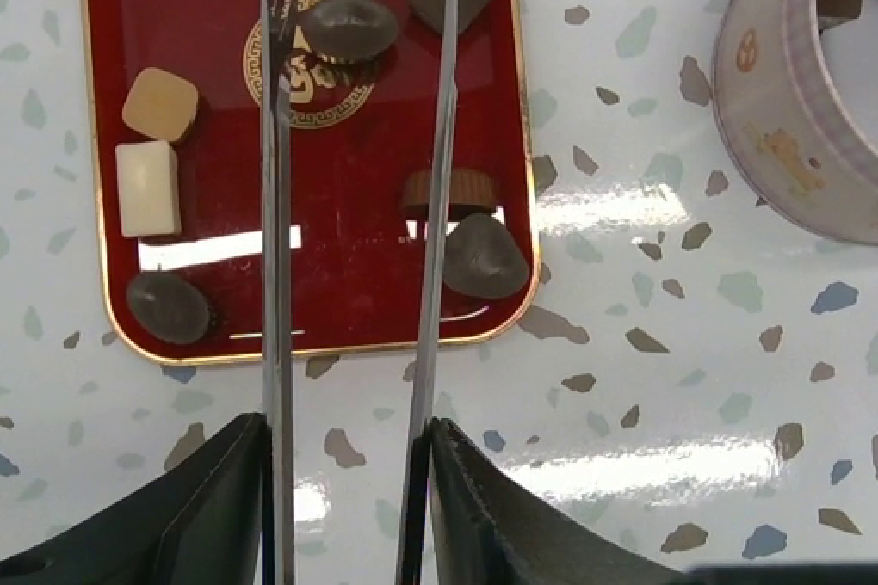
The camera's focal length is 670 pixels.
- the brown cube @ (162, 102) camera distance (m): 0.264
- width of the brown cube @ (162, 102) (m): 0.028
